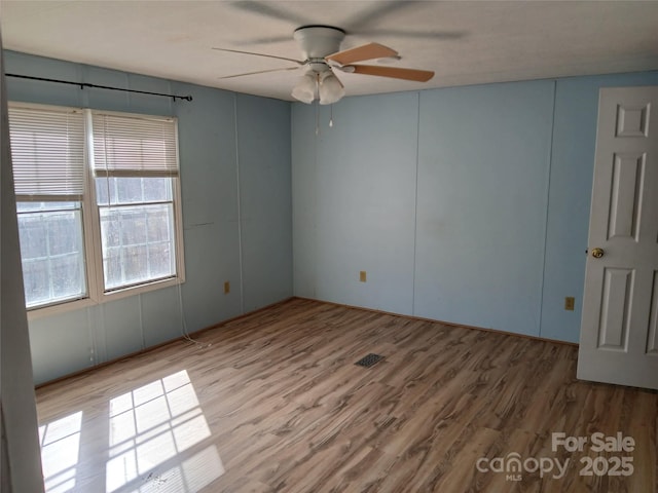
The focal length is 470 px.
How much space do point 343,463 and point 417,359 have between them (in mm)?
1575

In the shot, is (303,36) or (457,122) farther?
(457,122)

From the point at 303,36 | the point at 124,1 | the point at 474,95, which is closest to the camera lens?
the point at 124,1

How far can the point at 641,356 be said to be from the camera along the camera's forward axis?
10.9ft

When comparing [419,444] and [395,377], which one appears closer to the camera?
[419,444]

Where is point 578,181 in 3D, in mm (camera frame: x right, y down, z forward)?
(2182, -571, 4090)

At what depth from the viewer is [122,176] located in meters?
3.84

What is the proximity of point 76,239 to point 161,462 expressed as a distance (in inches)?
74.5

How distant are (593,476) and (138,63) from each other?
3984 mm

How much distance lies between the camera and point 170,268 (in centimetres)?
436

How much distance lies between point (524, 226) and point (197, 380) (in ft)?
10.4

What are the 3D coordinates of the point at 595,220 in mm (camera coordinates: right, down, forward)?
(1900, -187, 3328)

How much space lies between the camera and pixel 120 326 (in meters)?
3.97

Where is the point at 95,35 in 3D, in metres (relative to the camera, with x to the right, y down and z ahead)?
(-1.40, -1.26, 2.79)

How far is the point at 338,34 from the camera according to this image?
2660 millimetres

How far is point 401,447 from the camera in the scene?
2703 mm

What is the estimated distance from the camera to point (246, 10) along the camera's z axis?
2363 mm

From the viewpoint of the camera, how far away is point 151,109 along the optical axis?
408 cm

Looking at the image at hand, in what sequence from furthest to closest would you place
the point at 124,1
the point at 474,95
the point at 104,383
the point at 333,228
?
the point at 333,228 > the point at 474,95 > the point at 104,383 > the point at 124,1

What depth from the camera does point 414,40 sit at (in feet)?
9.55

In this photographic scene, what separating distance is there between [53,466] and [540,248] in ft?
13.3

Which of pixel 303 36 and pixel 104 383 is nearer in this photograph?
pixel 303 36

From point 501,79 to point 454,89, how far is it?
1.58 feet
